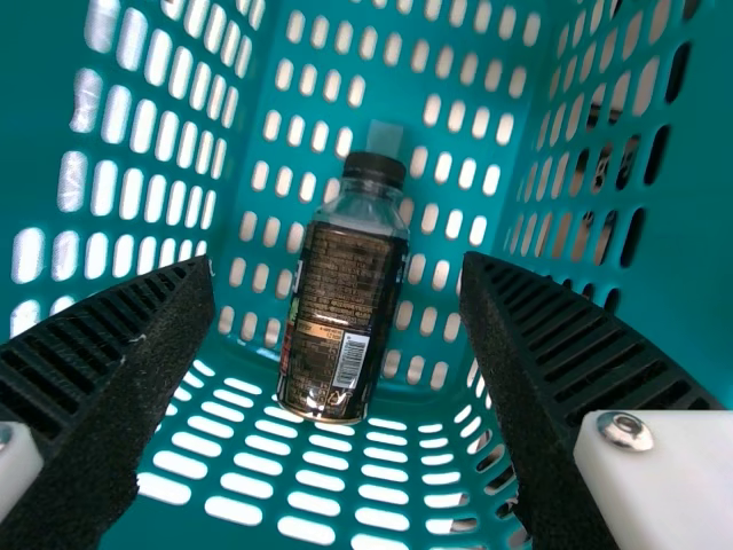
[request] Need depth of the coffee bottle at pixel (343, 311) from the camera. A rough figure will do. Spell it out.
[reply] two hundred fifty millimetres
[request] Using depth, how far is the coffee bottle at pixel (343, 311) from the spot at (708, 353)? A rough figure will do. Spell it out.
[reply] one hundred sixty-five millimetres
[request] Compare the spot at (708, 353) with the spot at (53, 232): which one is closer to the camera?
[reply] the spot at (708, 353)
[request] Q: distance between the spot at (142, 209) and the spot at (53, 232)? A rough figure will do. Spell it out.
[reply] fifty-one millimetres
[request] Say how far the spot at (176, 495) is from the spot at (252, 193). A rough figure will do. Spell it out.
[reply] one hundred ninety-one millimetres
